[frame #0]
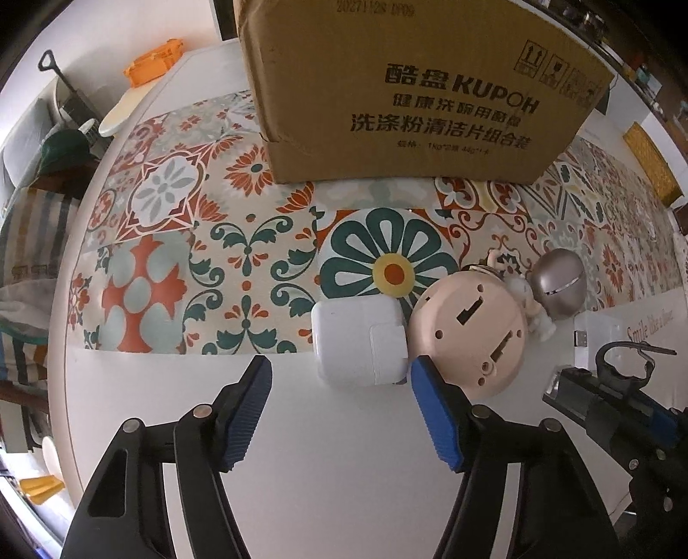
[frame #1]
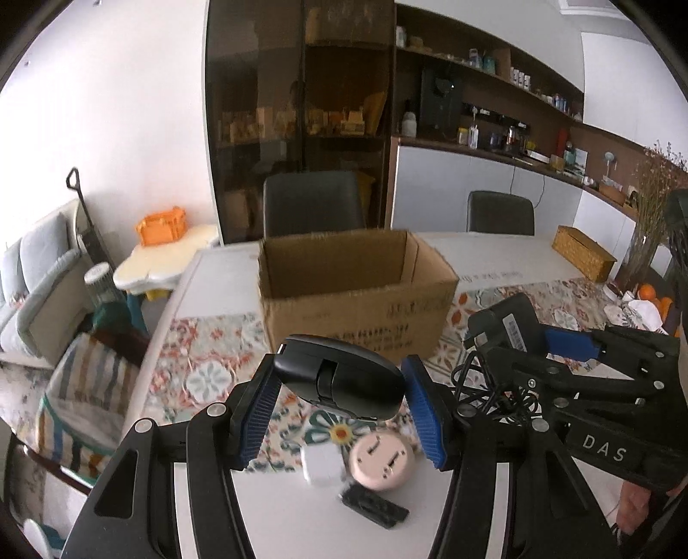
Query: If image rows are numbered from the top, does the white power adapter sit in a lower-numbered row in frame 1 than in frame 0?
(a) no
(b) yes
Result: (a)
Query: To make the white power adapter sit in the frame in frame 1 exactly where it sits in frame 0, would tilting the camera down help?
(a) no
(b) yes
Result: (b)
